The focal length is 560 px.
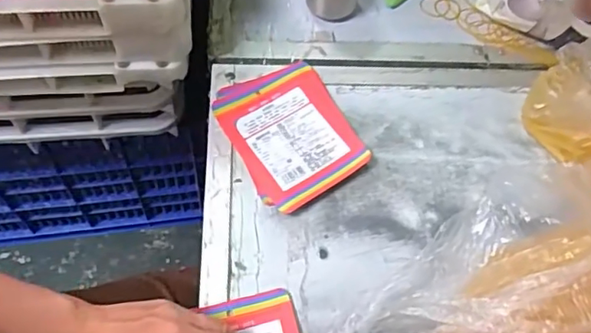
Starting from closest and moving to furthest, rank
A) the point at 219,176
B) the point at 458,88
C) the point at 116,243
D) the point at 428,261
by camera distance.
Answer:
the point at 428,261 < the point at 219,176 < the point at 458,88 < the point at 116,243

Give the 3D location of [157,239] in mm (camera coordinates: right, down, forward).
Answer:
(-289, 151, 1169)

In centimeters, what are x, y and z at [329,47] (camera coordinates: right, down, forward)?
(3.9, -13.7, 63.7)

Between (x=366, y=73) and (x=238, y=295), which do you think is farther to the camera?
(x=366, y=73)

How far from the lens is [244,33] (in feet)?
2.10

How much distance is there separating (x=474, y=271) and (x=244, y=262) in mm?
206

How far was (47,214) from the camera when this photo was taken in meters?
1.05

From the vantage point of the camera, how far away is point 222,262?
1.716ft

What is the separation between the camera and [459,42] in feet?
2.14

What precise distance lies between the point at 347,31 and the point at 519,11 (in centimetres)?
19.3

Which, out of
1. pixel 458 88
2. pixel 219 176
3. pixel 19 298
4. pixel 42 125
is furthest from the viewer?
pixel 42 125

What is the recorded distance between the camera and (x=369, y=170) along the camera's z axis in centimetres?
57.4

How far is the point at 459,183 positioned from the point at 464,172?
15 millimetres

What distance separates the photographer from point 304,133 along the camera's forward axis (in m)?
0.57

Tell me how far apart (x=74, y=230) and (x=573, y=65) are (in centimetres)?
94.5

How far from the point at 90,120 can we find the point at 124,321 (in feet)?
1.34

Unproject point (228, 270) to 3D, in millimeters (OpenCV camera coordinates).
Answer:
(-62, 96, 521)

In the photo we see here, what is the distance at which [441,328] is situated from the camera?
17.72 inches

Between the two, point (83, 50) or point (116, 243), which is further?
point (116, 243)

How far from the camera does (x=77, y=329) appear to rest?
0.41 m

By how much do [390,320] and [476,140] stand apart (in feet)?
0.77

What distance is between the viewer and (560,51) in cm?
63.0

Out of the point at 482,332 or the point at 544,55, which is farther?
the point at 544,55
